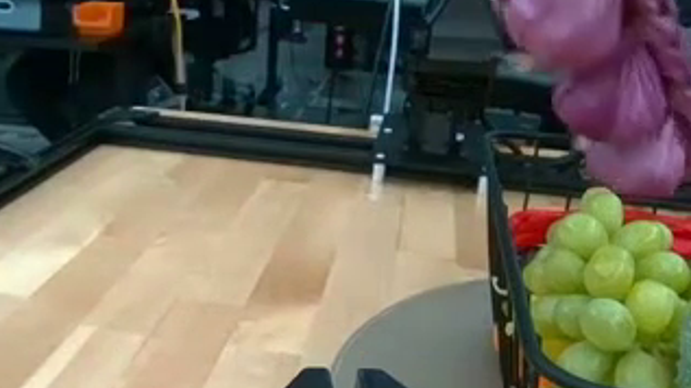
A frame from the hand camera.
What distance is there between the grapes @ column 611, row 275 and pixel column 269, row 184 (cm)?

Roughly 48.7 centimeters

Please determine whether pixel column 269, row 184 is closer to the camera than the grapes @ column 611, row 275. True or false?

False

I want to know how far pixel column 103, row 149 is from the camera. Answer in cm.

Roughly 83.2 centimeters

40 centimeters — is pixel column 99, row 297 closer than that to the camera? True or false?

False

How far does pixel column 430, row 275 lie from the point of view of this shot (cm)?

Roughly 57.8 centimeters

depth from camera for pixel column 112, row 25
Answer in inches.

Roughly 78.3 inches

